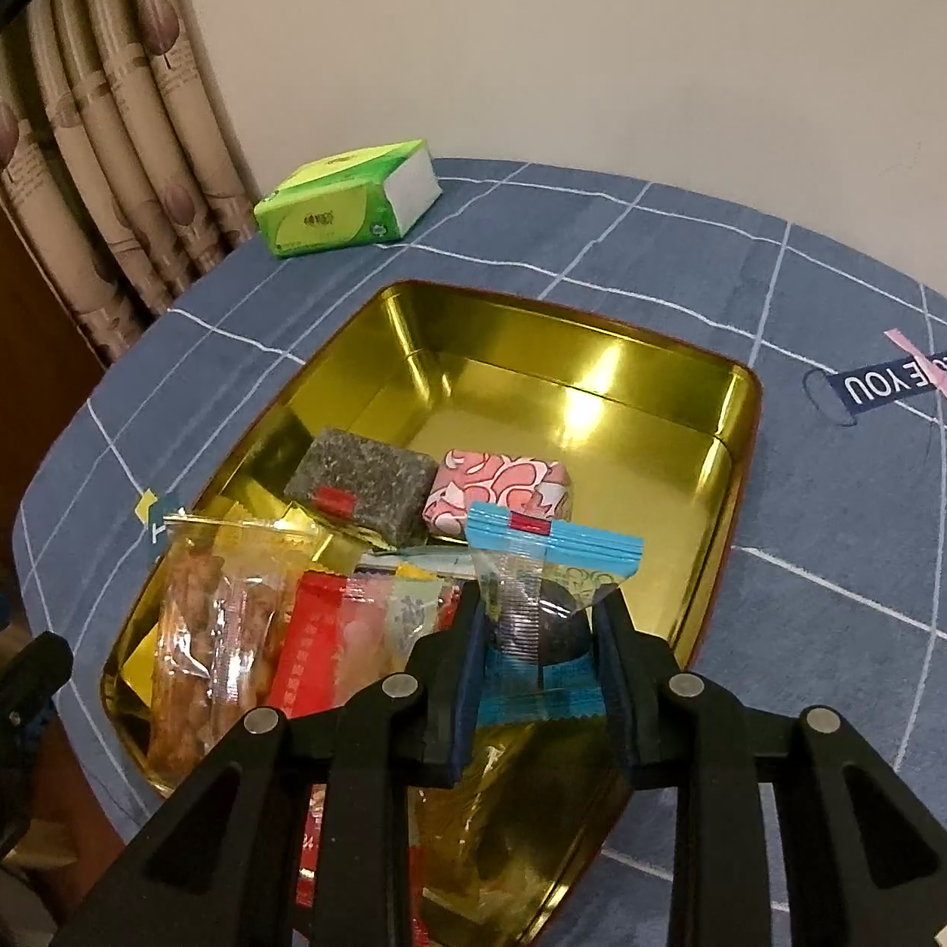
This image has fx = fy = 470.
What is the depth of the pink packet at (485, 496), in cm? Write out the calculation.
Real size ≈ 4.9 cm
Endpoints: (430, 491), (562, 505)
Size in the image = sqrt((562 - 430)^2 + (505 - 491)^2) = 133 px
Depth = focal length * real size / size in the image = 470 * 4.9 / 133 = 17.3 cm
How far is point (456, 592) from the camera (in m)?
0.13
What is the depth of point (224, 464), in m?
0.15
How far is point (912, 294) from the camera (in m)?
0.26
